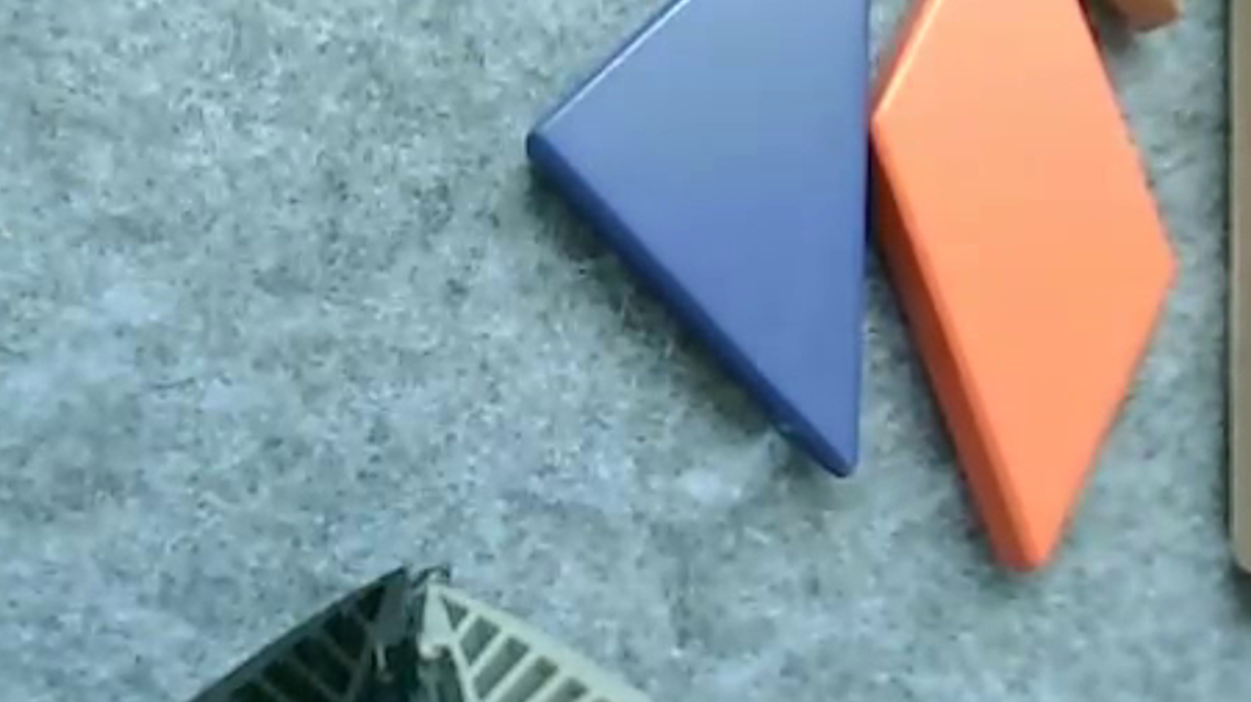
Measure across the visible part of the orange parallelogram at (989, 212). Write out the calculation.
Real size ≈ 2.7 cm
Opposite edges: (883, 251), (1142, 158)
Size in the image = √((1142 − 883)² + (251 − 158)²) = 275 px
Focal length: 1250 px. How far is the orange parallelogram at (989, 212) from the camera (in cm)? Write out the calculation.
Depth = focal length × real size ÷ size in the image = 1250 × 2.7 ÷ 275 = 12.3 cm
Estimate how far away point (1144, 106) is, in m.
0.137
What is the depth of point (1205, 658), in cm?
13.5
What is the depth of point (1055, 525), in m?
0.127
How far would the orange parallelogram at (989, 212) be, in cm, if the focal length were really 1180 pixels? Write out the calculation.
Depth = focal length × real size ÷ size in the image = 1180 × 2.7 ÷ 275 = 11.6 cm
